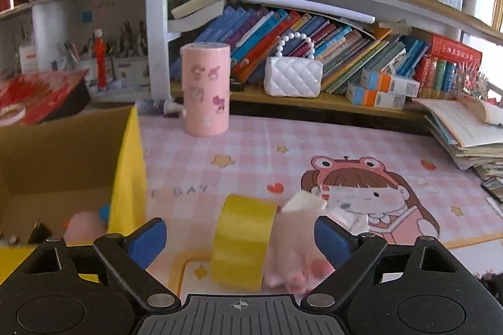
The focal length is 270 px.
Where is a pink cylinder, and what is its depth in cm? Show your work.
Position in the image: (205, 90)
Edges: (182, 90), (229, 89)
Size in the image = √((229 - 182)² + (90 - 89)²) = 47 px
Actual size ≈ 8.4 cm
Depth = focal length · actual size / size in the image = 270 · 8.4 / 47 = 48.3 cm
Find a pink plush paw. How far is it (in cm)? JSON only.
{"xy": [296, 246], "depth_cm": 21.2}
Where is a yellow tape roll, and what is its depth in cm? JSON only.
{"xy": [243, 241], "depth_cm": 21.0}
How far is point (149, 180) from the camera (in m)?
0.39
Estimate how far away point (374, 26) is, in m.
0.59
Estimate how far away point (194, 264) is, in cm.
27.1
